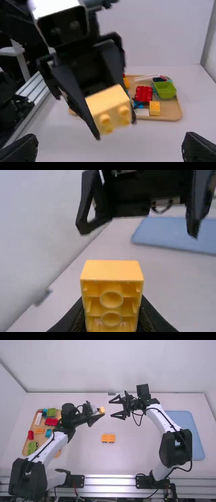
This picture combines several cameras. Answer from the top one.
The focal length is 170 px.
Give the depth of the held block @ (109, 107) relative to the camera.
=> The held block @ (109, 107) lies at roughly 12 cm from the camera.
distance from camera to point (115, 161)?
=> Measured from the camera, point (115, 161) is 41 cm away.
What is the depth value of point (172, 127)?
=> Point (172, 127) appears at a camera distance of 49 cm.
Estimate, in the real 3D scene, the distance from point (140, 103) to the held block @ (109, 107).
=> Going straight from point (140, 103) to the held block @ (109, 107) covers 45 cm.
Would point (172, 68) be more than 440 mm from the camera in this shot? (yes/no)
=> Yes.
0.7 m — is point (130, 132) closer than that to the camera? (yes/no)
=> Yes.
